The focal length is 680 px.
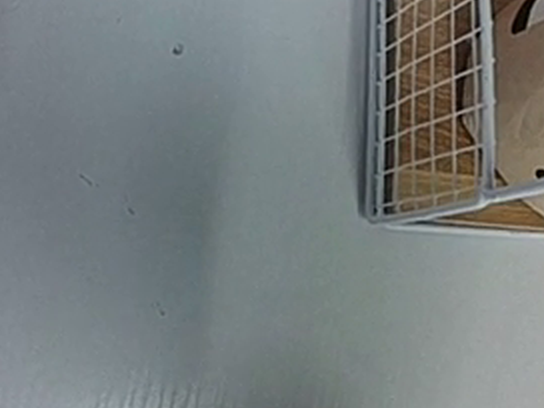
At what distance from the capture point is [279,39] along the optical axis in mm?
272

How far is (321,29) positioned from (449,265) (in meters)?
0.114

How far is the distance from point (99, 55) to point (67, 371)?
0.119 meters

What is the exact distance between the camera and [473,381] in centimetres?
28.5

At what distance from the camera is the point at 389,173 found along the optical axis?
0.876ft

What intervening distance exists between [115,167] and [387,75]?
0.389ft

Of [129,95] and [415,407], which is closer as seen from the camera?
[129,95]

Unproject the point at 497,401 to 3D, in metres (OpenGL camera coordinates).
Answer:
(0.101, -0.090, -0.288)

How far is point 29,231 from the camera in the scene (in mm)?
236

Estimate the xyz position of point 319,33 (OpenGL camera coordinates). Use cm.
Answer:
(2.0, 7.1, -27.8)

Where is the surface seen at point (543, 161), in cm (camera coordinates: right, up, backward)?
(10.2, 1.5, -24.4)

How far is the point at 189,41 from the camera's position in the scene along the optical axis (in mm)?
261

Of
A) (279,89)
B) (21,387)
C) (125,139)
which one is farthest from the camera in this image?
(279,89)

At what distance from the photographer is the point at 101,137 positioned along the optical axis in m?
0.247

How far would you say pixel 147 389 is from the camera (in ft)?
0.799

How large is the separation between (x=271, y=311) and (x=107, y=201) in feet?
0.245

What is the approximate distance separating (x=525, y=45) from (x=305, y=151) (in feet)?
0.314

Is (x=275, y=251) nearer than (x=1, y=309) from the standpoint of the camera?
No

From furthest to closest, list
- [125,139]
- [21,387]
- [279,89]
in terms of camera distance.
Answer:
[279,89]
[125,139]
[21,387]

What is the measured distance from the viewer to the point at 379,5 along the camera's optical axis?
28.4 cm

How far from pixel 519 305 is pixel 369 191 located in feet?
0.305

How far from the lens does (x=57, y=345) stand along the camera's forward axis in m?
0.235

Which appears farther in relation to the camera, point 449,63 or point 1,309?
point 449,63
